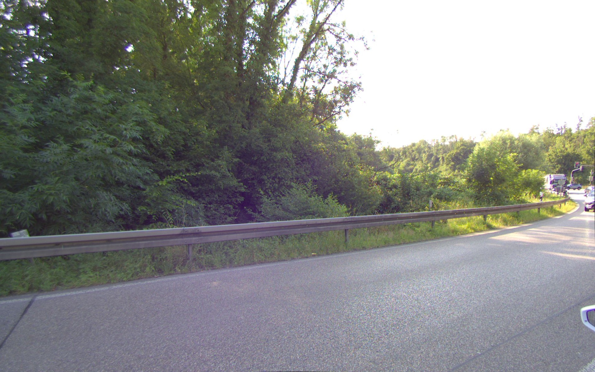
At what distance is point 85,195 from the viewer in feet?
19.6

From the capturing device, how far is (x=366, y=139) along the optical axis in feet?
84.2

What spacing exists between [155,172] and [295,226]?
22.1ft

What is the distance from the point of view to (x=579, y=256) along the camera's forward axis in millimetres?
6797

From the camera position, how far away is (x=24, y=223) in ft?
17.3

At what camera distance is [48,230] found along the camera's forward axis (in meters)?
5.31

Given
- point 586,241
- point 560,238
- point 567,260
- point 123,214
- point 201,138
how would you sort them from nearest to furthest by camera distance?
1. point 567,260
2. point 123,214
3. point 586,241
4. point 560,238
5. point 201,138

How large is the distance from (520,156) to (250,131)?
44.7m

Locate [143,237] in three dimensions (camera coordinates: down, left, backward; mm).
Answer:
(834, 2748, -5343)

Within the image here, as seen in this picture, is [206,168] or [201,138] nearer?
[206,168]

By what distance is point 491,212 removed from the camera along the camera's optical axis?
47.8 ft

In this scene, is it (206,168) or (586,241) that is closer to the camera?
(586,241)

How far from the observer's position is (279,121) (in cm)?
1636

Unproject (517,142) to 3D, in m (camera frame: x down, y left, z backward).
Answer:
(-6.15, -30.54, -42.67)

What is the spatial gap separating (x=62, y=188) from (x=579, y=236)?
13.7m

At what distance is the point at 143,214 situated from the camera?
841cm

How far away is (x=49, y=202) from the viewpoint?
519cm

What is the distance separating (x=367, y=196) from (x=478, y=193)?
21.7 feet

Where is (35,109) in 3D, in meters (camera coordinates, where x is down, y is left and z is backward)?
(-1.88, 6.58, -7.61)

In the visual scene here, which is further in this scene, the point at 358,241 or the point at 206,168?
the point at 206,168

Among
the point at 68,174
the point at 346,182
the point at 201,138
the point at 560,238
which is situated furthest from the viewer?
the point at 346,182

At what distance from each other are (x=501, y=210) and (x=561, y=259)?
9.96 m

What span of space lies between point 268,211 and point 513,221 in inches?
429
